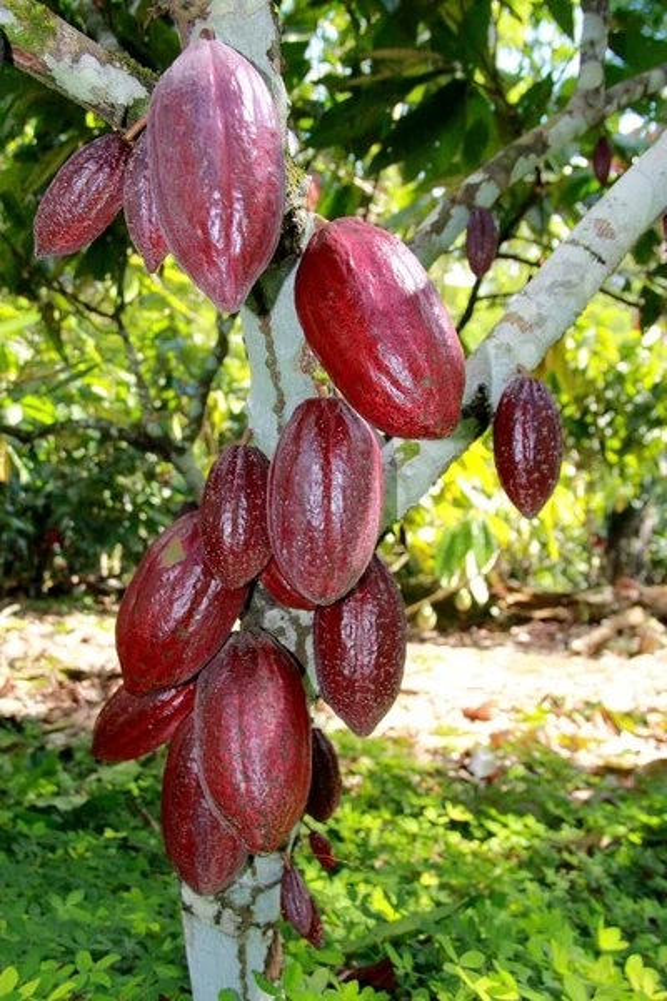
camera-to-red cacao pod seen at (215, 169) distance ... 106.8 cm.
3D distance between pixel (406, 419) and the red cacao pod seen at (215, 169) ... 25.9 cm.
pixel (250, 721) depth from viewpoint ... 129.6 cm.
